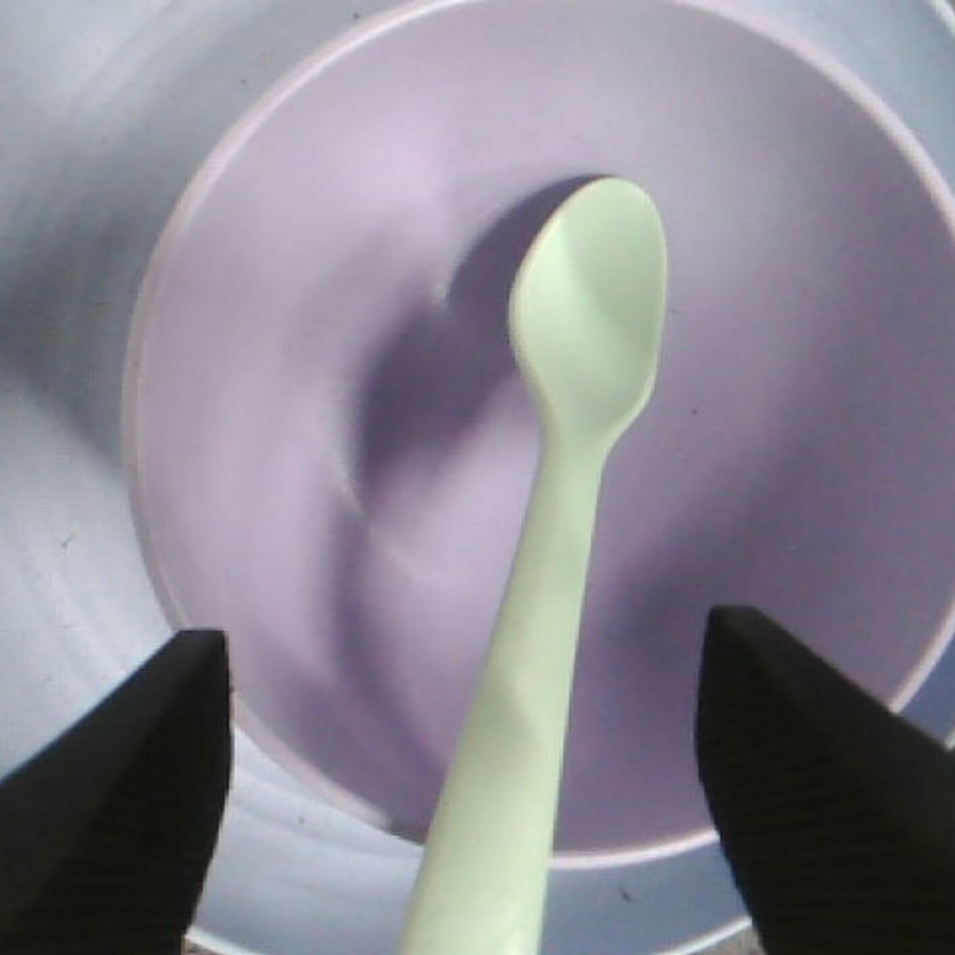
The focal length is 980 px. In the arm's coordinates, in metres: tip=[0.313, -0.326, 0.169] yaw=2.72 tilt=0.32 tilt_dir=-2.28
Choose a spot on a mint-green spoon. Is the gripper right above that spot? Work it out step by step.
Mint-green spoon: at (587, 299)
Spot straight below the gripper: (422, 566)
Gap right in the picture ~ 0.029 m
Gap up in the picture ~ 0.052 m
Picture right, in the arm's axes = (cos(yaw), sin(yaw)) = (cos(2.72), sin(2.72)) = (-0.912, 0.409)
Picture up, in the arm's axes = (-sin(yaw), cos(yaw)) = (-0.409, -0.912)
Move = gap right * picture right + gap up * picture up = 0.029 * (-0.912, 0.409) + 0.052 * (-0.409, -0.912) = (-0.048, -0.036) m
New position = tip + move = (0.313, -0.326) + (-0.048, -0.036) = (0.265, -0.362) m
Distance to move = sqrt((-0.048)**2 + (-0.036)**2) = 0.060 m
Lined up (within 0.02 m)? 0.060 >= 0.02, so no
